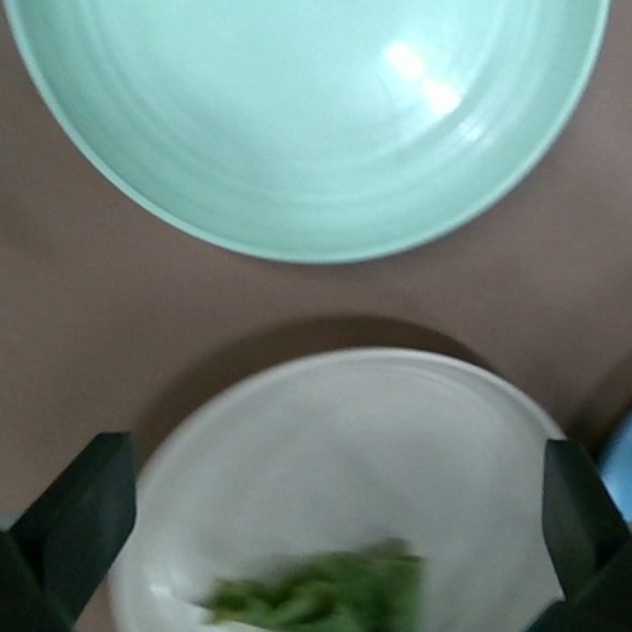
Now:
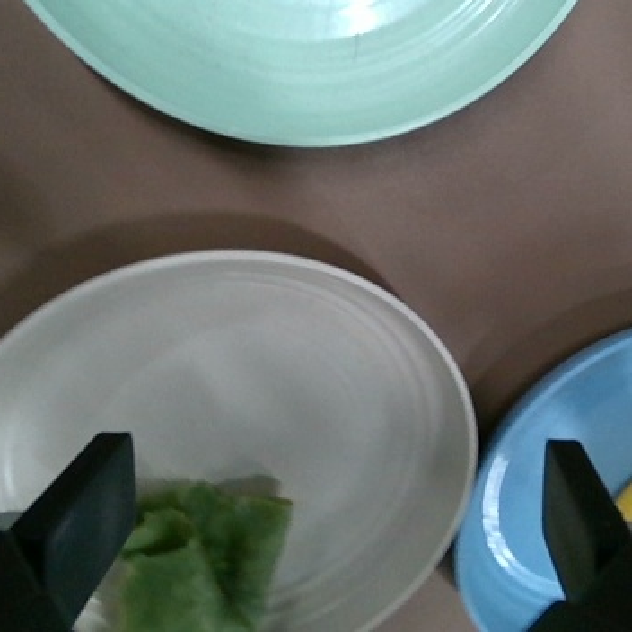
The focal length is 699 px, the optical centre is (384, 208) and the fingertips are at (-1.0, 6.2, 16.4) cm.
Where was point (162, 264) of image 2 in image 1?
[268, 376]
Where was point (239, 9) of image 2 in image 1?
[294, 149]
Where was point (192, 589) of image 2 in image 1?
out of view
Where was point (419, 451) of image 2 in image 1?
[529, 494]
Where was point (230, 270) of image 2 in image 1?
[329, 368]
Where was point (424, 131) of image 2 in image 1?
[477, 211]
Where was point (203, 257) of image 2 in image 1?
[302, 363]
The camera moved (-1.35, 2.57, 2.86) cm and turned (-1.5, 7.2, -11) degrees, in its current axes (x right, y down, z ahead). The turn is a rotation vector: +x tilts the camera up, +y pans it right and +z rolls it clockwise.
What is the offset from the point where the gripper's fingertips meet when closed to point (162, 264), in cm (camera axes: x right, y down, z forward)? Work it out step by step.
In image 1: (268, 376)
Lens distortion: small
Without the rotation = (268, 376) rotated by (1.5, -7.2, 11) degrees = (147, 328)
Parallax in y = 328 - 264 = 64 px
Pixels from centre = 328 - 208 = 120 px
Depth = (focal length * move down - pixels from centre * move ahead) / parallax = (699 * 2.57 - 120 * 2.86) / 64 = (1796.43 - 343.2) / 64 = 1453.23 / 64 = 22.7 cm
Right of the camera = (x - centre x) * depth / focal length = (162 - 384) * 22.7 / 699 = -7.2 cm
Down from the camera = (y - centre y) * depth / focal length = (264 - 208) * 22.7 / 699 = 1.8 cm
Offset = (right, down, depth) - fingertips = (-7.2, 1.8, 22.7) - (-1.0, 6.2, 16.4) = (-6.2, -4.4, 6.3) cm
Is that point where the fingertips would close? no
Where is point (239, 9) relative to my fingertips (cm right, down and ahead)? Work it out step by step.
In image 1: (294, 149)
Lens distortion: small
Without the rotation = (294, 149) rotated by (1.5, -7.2, 11) degrees = (218, 104)
Parallax in y = 104 - 9 = 95 px
Pixels from centre = 104 - 208 = -104 px
Depth = (focal length * move down - pixels from centre * move ahead) / parallax = (699 * 2.57 - (-104) * 2.86) / 95 = (1796.43 - (-297.44)) / 95 = 2093.87 / 95 = 22.0 cm
Right of the camera = (x - centre x) * depth / focal length = (239 - 384) * 22.0 / 699 = -4.6 cm
Down from the camera = (y - centre y) * depth / focal length = (9 - 208) * 22.0 / 699 = -6.3 cm
Offset = (right, down, depth) - fingertips = (-4.6, -6.3, 22.0) - (-1.0, 6.2, 16.4) = (-3.6, -12.5, 5.6) cm
Is that point where the fingertips would close? no
